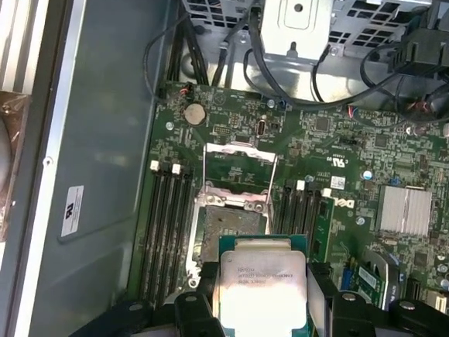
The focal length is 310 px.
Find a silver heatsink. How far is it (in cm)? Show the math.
Location: (403, 207)
Endpoints: (379, 207), (429, 214)
Size in the image = √((429 - 379)² + (214 - 207)²) = 50 px
Real size ≈ 4.6 cm
Depth = focal length · real size / size in the image = 310 · 4.6 / 50 = 28.5 cm
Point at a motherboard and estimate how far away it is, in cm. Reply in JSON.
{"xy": [370, 191], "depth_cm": 29.2}
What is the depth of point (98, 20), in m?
0.177
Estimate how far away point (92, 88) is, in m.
0.187
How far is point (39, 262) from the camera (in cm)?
14.9
